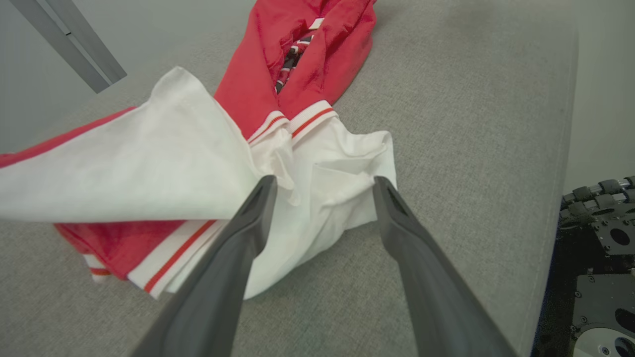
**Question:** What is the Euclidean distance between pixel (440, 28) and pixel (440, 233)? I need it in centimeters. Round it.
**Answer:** About 26 centimeters, straight-line.

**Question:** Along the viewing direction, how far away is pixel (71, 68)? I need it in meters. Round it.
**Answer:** Roughly 0.48 meters from the viewpoint.

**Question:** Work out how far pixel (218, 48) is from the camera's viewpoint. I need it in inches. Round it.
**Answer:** It's roughly 12 inches from the lens.

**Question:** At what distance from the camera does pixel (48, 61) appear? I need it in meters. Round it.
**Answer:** 0.44 meters.

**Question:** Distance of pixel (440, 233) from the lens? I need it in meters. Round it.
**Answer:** Looks like 0.15 meters.

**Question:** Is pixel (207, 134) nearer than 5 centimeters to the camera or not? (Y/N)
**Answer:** N.

